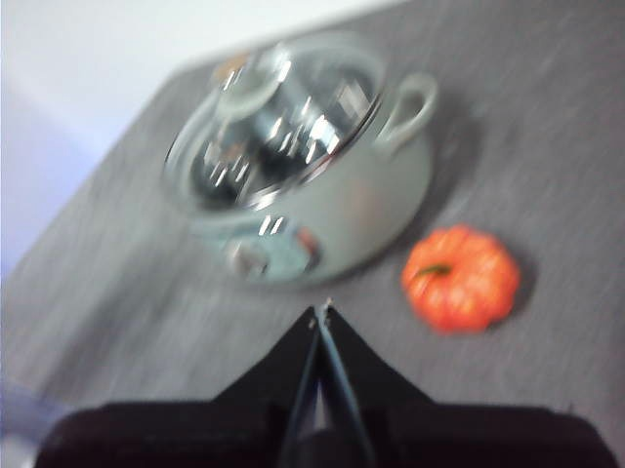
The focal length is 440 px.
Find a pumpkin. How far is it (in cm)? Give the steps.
Location: (461, 278)
Edge pixels: (427, 236), (492, 323)
Apparent size = sqrt((492 - 427)^2 + (323 - 236)^2) = 109 px
Real size: about 8.0 cm
Distance from the camera = focal length * real size / apparent size = 440 * 8.0 / 109 = 32.3 cm
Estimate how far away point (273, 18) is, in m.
0.885
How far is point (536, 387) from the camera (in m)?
0.299
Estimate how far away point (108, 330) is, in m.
0.557
